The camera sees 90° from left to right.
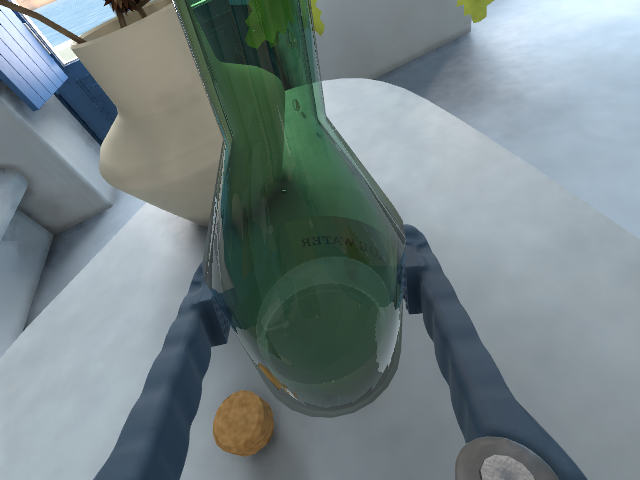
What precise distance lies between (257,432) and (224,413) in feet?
0.098

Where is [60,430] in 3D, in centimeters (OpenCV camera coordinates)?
(-24.6, 18.1, 30.1)

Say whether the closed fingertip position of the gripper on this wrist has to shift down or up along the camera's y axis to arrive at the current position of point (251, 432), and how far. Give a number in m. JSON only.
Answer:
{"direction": "down", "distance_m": 0.116}

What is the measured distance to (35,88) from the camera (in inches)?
48.63

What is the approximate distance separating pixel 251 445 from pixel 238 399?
3.1 cm

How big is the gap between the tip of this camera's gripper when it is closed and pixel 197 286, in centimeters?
6.0

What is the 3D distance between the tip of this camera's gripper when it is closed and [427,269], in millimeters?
65

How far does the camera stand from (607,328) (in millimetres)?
231

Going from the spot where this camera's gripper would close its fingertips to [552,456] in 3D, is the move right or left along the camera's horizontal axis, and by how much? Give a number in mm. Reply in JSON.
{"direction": "right", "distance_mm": 51}

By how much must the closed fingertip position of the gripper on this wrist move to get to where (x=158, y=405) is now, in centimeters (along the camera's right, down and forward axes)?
(-4.2, 3.2, -8.4)

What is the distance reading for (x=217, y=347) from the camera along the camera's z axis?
1.025ft

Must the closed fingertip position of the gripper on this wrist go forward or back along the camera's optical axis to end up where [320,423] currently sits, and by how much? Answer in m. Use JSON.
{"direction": "forward", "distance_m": 0.067}

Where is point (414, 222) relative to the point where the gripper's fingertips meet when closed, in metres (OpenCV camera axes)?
(0.107, -0.035, 0.169)

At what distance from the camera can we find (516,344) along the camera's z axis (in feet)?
0.791

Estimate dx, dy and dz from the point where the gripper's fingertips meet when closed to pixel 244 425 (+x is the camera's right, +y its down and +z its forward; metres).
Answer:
(-0.048, 0.113, 0.045)

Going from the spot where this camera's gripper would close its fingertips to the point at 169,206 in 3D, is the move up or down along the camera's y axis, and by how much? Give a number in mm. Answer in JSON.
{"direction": "up", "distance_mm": 54}

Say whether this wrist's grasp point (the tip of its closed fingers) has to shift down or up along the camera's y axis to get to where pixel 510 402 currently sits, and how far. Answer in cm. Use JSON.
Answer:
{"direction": "down", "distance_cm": 2.2}

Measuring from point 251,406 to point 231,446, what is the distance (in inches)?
1.04

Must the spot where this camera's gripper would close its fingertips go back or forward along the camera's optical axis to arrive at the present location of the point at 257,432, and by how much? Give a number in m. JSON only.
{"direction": "forward", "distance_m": 0.042}

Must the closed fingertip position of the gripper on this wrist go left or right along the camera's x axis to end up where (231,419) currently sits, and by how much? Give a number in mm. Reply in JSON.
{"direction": "left", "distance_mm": 58}
